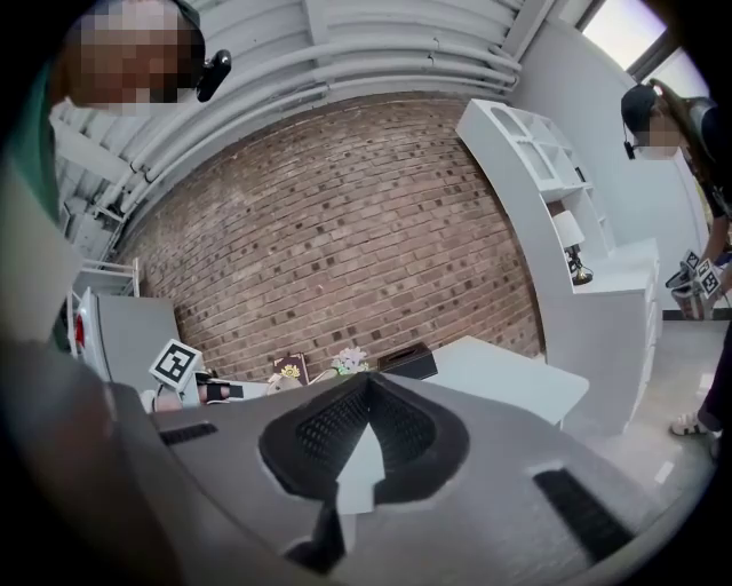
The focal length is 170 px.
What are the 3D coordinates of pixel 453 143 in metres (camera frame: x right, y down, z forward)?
(0.578, -0.987, 0.902)

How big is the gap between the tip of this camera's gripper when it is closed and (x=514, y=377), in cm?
52.3

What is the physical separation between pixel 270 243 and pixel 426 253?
2.695 feet

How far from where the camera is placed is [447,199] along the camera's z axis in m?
0.869

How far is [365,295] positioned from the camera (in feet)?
2.714

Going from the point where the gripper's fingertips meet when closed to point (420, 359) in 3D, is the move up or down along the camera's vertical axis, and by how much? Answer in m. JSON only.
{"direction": "down", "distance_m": 0.204}

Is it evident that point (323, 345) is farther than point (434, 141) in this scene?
No

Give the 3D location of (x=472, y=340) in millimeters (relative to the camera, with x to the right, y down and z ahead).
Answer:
(477, 240, 703)

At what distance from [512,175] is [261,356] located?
1648 mm

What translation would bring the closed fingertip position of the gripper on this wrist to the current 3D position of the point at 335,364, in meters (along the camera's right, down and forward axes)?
(-0.125, 0.253, 0.543)

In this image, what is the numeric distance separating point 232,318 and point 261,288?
0.834 feet

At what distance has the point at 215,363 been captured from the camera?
786 mm

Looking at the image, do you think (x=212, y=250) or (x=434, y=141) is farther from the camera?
(x=434, y=141)

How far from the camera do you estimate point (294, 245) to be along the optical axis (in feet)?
2.750

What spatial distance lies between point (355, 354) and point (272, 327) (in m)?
0.473

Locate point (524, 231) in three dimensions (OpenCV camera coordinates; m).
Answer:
(0.861, -0.312, 0.737)

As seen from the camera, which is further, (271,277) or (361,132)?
(361,132)

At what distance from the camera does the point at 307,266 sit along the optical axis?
832mm

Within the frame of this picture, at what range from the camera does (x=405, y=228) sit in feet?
2.798

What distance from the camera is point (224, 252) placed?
83.1 cm

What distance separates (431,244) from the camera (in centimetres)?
84.9

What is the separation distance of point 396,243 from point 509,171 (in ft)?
2.470

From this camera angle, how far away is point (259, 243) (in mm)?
837

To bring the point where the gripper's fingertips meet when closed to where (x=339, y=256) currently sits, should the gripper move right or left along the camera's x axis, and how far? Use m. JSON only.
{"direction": "left", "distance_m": 0.139}

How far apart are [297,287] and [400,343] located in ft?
1.903
